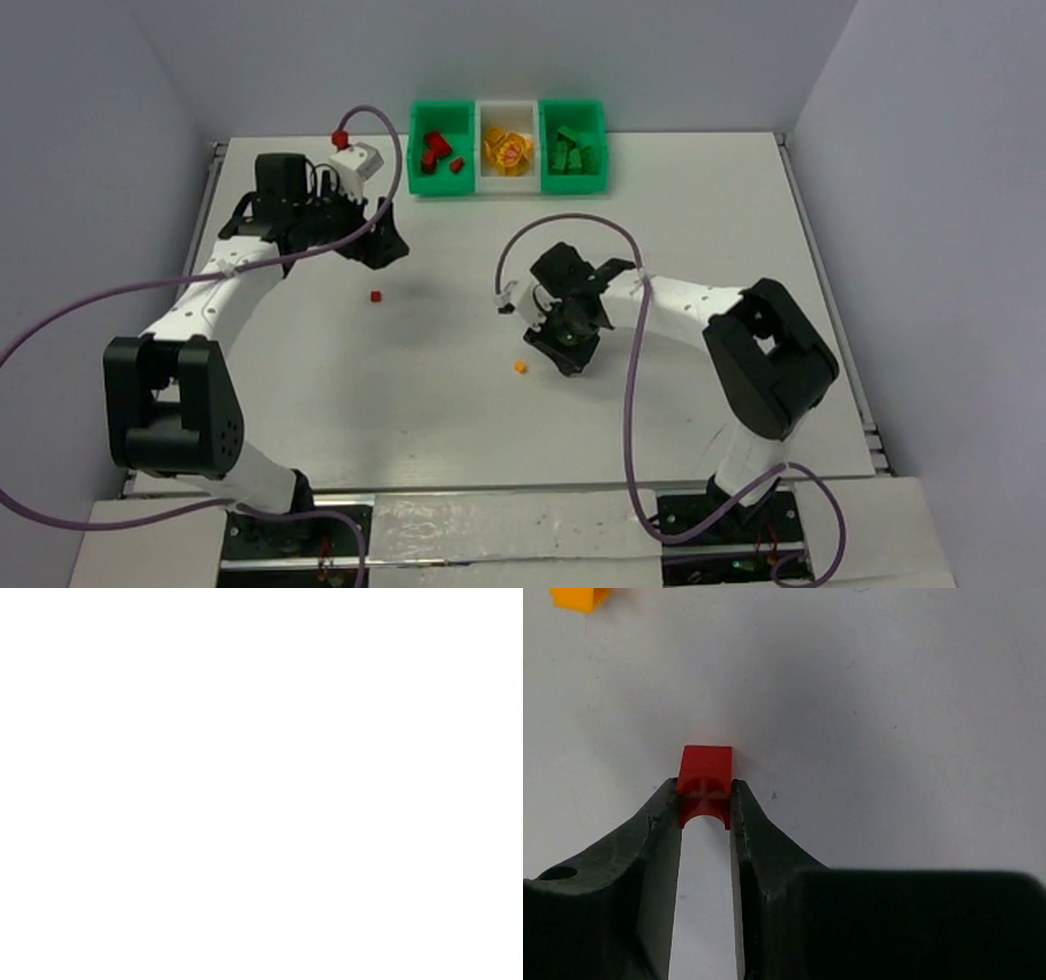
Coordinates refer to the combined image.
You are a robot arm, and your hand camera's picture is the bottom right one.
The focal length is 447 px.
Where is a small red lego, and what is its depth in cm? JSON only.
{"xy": [707, 773], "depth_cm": 13.5}
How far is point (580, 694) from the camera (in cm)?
14.0
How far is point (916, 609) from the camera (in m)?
0.118
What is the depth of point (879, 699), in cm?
13.3
